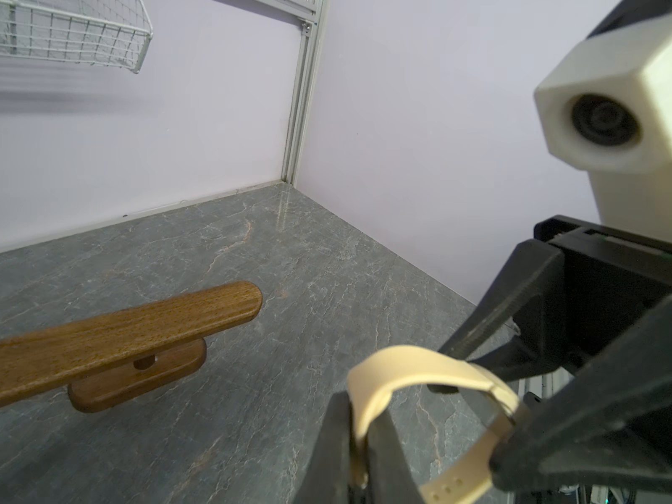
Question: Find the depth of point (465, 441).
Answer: 14.7 inches

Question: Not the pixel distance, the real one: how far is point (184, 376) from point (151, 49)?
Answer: 19.3 inches

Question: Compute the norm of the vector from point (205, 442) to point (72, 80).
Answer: 19.8 inches

